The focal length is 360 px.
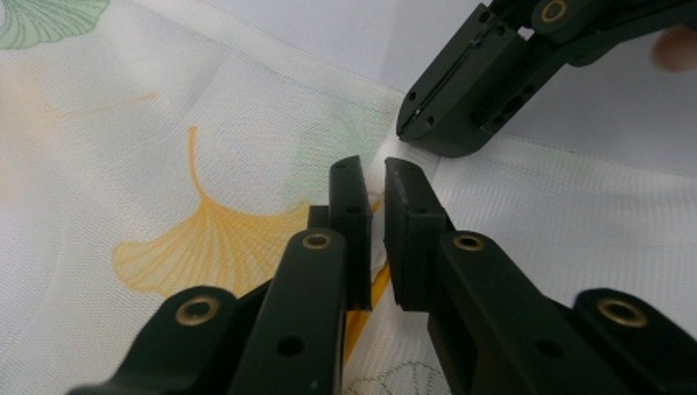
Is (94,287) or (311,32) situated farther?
(311,32)

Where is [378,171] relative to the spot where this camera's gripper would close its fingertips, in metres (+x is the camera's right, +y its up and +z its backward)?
(0.005, 0.003, -0.002)

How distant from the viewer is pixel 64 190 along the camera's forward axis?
11.0 cm

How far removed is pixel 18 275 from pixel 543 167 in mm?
161

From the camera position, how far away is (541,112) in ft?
0.406

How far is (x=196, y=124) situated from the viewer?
0.391 feet

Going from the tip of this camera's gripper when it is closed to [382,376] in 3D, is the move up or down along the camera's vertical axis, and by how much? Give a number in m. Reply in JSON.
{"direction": "down", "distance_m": 0.052}

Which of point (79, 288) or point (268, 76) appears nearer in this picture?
point (79, 288)

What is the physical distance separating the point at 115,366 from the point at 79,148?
0.227 feet

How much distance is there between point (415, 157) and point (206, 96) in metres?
0.074

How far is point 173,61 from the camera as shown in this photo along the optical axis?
12.8 cm

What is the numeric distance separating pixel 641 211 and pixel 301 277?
0.110m

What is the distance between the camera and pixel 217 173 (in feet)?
0.371

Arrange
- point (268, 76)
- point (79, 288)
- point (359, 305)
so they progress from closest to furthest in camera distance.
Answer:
point (359, 305) < point (79, 288) < point (268, 76)

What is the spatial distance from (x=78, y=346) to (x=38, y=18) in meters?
0.122

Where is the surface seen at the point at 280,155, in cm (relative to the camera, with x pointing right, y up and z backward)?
(-2.2, 1.4, -11.6)

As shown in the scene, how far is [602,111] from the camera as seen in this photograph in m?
0.125

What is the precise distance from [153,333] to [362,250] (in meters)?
0.040

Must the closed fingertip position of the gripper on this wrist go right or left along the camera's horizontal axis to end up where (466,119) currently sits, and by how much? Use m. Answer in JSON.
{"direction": "right", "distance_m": 0.027}

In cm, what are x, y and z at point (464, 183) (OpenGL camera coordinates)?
(3.7, 0.5, -11.3)

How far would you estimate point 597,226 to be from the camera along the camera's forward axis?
0.357ft

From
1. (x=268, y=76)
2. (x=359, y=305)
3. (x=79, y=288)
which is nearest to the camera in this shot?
(x=359, y=305)

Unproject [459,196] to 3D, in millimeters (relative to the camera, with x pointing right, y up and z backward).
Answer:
(35, 0, -112)

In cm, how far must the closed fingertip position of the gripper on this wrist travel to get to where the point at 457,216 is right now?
3.1

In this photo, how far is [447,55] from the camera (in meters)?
0.099

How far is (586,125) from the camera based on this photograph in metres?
0.123

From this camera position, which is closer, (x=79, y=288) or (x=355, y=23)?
(x=79, y=288)
